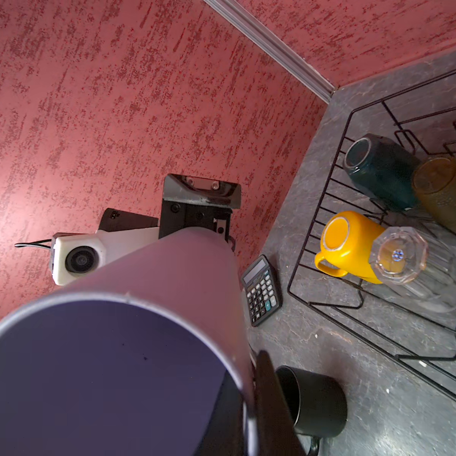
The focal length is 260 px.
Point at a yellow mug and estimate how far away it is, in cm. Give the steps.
Position in the image: (349, 236)
Edges: (347, 273), (357, 212)
Apparent span = √((357 - 347)² + (273 - 212)²) = 62 px
Actual span ≈ 8.3 cm
Depth = focal length × actual span / apparent span = 260 × 8.3 / 62 = 34.8 cm
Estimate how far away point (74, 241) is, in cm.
18.8
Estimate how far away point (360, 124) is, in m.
0.611
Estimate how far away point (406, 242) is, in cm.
29.3
